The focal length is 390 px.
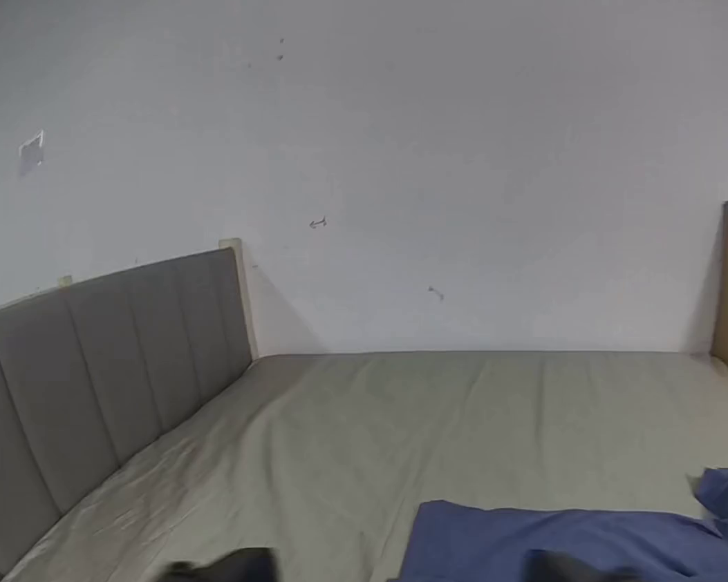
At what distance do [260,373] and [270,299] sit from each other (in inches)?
10.21

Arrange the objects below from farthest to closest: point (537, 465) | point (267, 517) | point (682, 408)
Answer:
point (682, 408), point (537, 465), point (267, 517)

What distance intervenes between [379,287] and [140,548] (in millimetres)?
908

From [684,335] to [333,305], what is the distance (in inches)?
44.26

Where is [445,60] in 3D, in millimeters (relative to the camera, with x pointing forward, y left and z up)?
(1006, -209, 672)

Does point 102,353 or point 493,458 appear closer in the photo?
point 493,458

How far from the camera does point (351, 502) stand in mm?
480

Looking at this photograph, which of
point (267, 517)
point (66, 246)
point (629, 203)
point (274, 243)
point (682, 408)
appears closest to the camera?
point (267, 517)

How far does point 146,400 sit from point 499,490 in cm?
70.0

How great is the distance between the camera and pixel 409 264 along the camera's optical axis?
1.132 meters

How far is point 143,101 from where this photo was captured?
3.953ft

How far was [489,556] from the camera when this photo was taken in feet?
1.141

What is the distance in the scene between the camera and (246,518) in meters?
0.460

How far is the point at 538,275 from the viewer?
41.42 inches

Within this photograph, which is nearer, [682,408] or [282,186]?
[682,408]

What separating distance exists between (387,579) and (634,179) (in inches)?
45.70

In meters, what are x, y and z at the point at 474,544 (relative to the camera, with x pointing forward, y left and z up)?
(0.371, -0.125, -0.287)

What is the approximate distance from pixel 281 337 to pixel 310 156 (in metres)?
0.572

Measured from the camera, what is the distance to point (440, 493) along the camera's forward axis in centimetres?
48.0

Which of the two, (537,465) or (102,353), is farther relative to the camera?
(102,353)

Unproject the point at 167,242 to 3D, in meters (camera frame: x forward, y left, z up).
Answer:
(1.277, 0.677, 0.194)

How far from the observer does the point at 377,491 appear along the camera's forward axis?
0.502 m

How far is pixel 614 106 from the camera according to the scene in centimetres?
91.6
